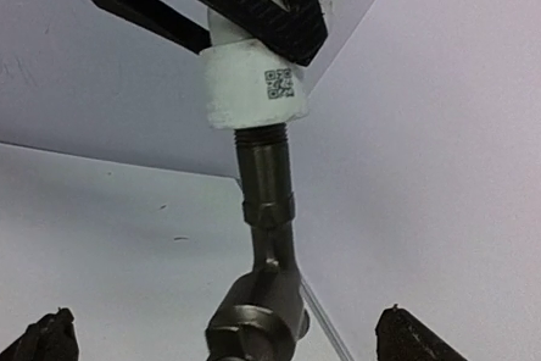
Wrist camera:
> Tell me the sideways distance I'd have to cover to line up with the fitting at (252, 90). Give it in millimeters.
Something like 7 millimetres right.
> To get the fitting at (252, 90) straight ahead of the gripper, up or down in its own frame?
It's up in the gripper's frame.
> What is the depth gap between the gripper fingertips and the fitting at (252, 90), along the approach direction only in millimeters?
64 millimetres or so.
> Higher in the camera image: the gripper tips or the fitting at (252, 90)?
In the camera image, the fitting at (252, 90) appears higher than the gripper tips.
